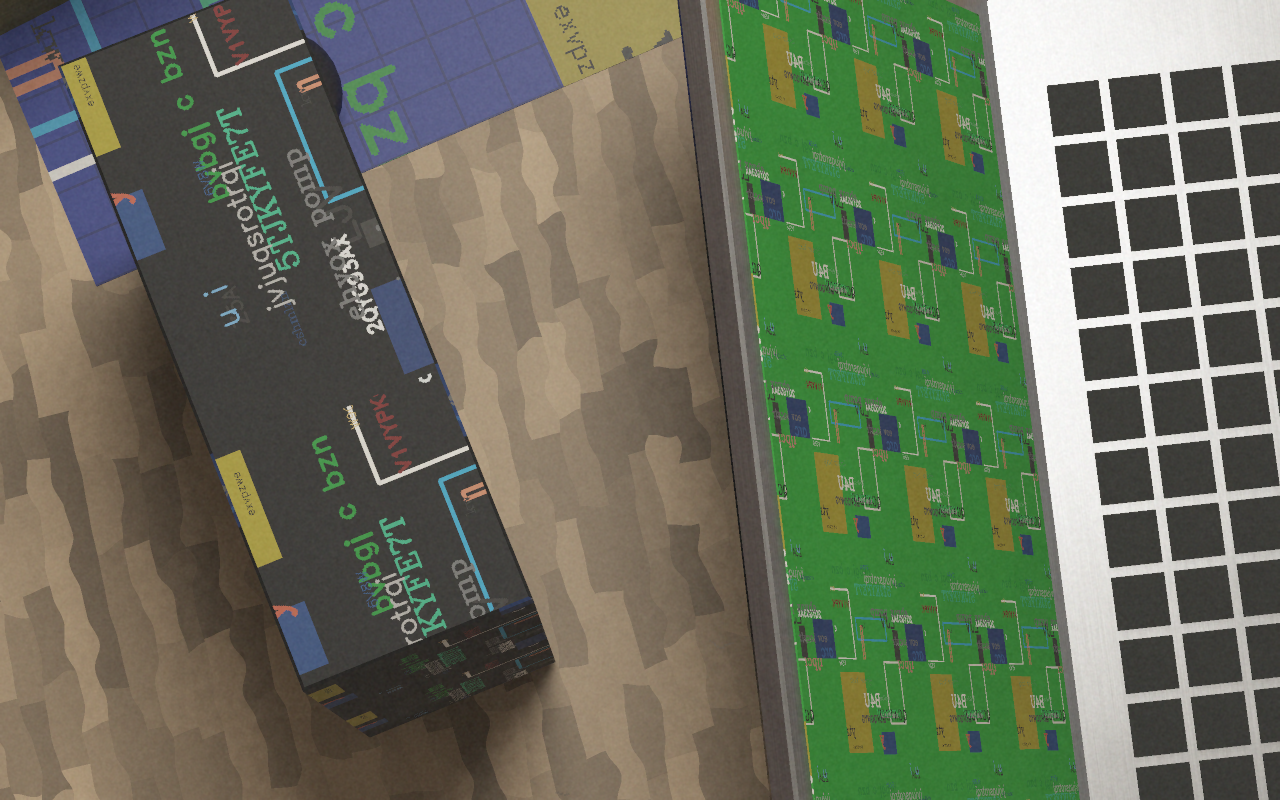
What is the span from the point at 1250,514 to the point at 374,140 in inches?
11.44

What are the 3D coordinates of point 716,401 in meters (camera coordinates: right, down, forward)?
(0.023, 0.000, 1.104)

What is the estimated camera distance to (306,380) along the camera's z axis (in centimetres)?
89.1

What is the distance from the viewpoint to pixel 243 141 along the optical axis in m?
0.899

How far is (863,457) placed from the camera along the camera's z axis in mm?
969

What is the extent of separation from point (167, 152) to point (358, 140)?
22.0cm

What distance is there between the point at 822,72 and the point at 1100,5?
0.510 feet

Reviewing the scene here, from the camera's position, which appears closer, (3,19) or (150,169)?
(150,169)

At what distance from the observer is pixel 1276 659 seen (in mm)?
1079

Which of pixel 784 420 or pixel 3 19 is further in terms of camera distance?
pixel 3 19

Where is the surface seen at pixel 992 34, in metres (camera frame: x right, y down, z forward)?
(0.108, -0.112, 1.108)

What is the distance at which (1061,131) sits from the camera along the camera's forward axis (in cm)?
110.3

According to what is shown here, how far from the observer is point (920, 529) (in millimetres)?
995

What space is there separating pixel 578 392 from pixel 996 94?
157mm

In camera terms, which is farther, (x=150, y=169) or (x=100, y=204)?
(x=100, y=204)

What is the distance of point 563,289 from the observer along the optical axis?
110.9 cm

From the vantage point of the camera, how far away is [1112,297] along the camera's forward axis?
109.5cm
